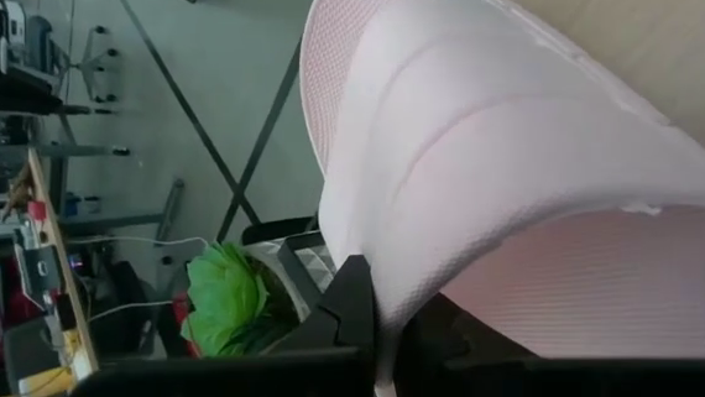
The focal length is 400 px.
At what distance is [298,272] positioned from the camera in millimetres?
283

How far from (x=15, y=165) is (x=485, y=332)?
11.759 feet

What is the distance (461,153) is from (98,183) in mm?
4507

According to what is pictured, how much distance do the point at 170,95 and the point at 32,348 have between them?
1618mm

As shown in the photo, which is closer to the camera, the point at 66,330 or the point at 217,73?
the point at 66,330

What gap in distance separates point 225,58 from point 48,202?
1.175 metres

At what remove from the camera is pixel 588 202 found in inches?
2.92

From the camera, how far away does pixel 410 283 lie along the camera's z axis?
0.077 meters

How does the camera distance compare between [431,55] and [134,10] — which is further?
[134,10]

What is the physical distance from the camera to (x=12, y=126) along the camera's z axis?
3.250 meters

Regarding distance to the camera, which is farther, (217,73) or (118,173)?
(118,173)

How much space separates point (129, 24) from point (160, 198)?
1323 millimetres

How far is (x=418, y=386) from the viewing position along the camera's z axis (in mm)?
69

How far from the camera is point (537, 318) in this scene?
14.1 centimetres

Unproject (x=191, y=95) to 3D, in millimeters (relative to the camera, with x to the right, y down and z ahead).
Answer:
(-969, -614, 2396)

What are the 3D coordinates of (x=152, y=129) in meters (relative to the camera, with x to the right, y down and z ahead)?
(-1.424, -0.492, 2.833)

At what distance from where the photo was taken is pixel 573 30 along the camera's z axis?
0.812 feet

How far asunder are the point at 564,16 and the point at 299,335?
0.882 feet

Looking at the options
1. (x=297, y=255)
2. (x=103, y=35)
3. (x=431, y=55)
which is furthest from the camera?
(x=103, y=35)

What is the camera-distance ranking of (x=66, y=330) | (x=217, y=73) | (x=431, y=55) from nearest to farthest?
1. (x=431, y=55)
2. (x=66, y=330)
3. (x=217, y=73)

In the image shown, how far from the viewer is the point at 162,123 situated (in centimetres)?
270.7

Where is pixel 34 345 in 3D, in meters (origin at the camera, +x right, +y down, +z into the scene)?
(-1.657, 0.766, 2.012)

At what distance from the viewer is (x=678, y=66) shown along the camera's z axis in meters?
0.213
